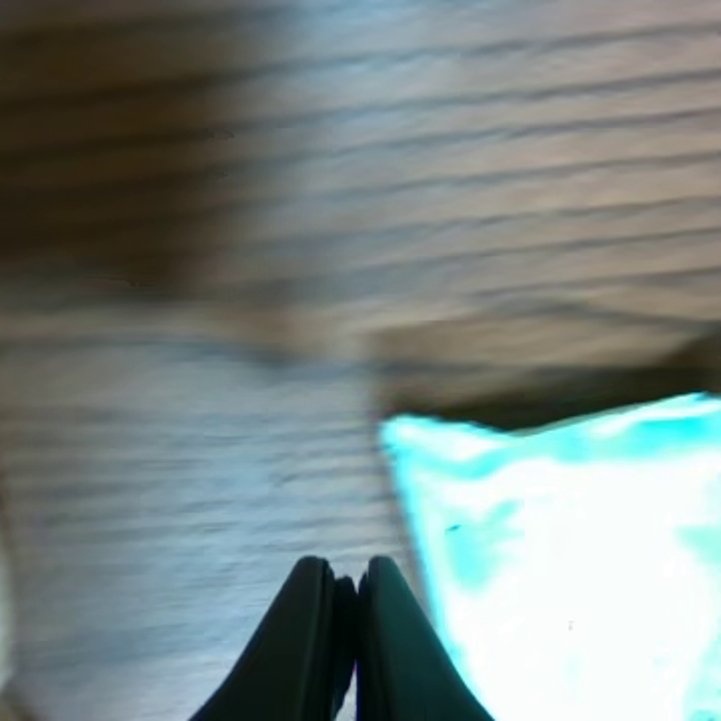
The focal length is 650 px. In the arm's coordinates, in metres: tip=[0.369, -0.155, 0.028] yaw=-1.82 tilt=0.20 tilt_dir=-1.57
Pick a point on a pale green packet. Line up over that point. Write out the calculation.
Pale green packet: pixel (601, 529)
Where the gripper would land: (294, 463)
Offset right in the image ≈ 0.058 m
Offset up in the image ≈ -0.011 m
Image right, in the arm's axes = (cos(yaw), sin(yaw)) = (cos(-1.82), sin(-1.82)) = (-0.247, -0.969)
Image up, in the arm's axes = (-sin(yaw), cos(yaw)) = (0.969, -0.247)
Move = offset right × image right + offset up × image up = 0.058 × (-0.247, -0.969) + (-0.011) × (0.969, -0.247) = (-0.025, -0.053) m
Goal = tip + move = (0.369, -0.155) + (-0.025, -0.053) = (0.344, -0.208) m
Distance to move = √((-0.025)² + (-0.053)²) = 0.059 m
Lined up to begin with (within 0.02 m)? 0.059 ≥ 0.02, so no
